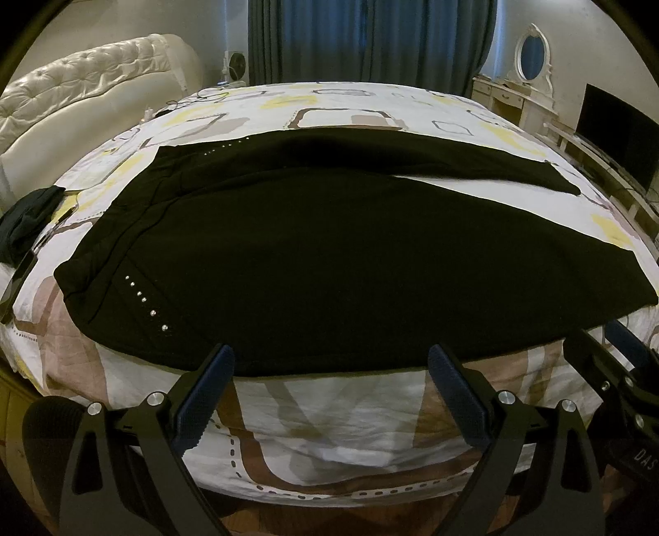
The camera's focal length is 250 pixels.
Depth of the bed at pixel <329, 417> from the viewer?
Around 13.8 centimetres.
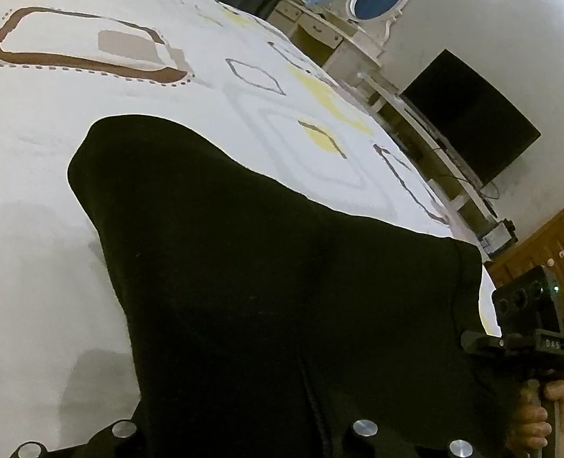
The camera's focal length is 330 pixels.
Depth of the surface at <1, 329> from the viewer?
Around 8.4 centimetres.
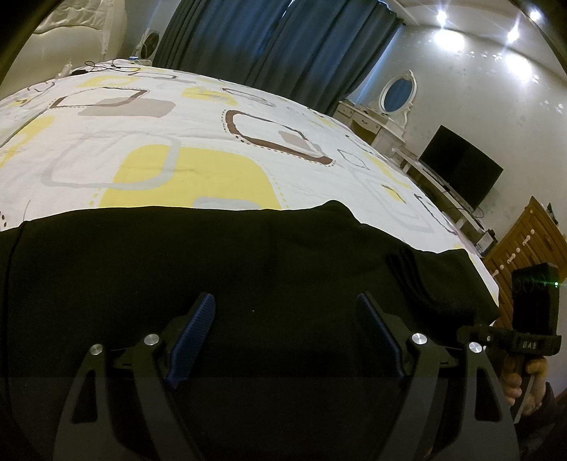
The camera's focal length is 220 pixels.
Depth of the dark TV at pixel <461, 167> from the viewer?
Around 145.0 centimetres.
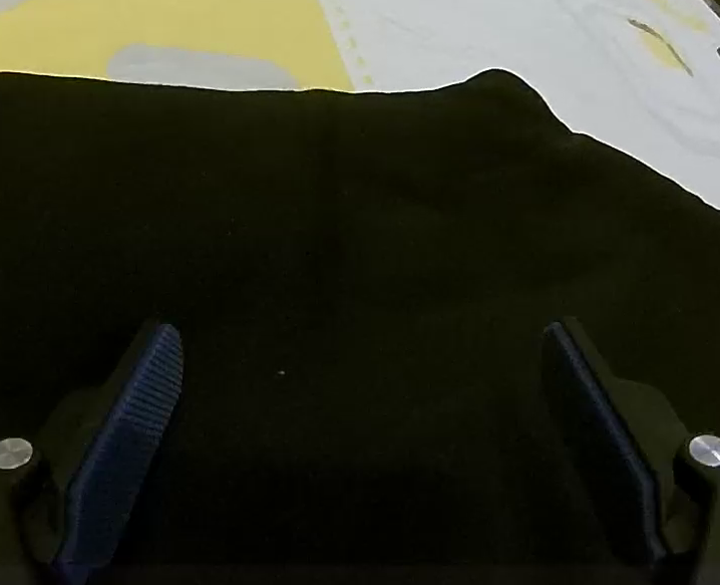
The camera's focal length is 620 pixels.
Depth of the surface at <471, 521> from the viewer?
Around 13.0 centimetres.
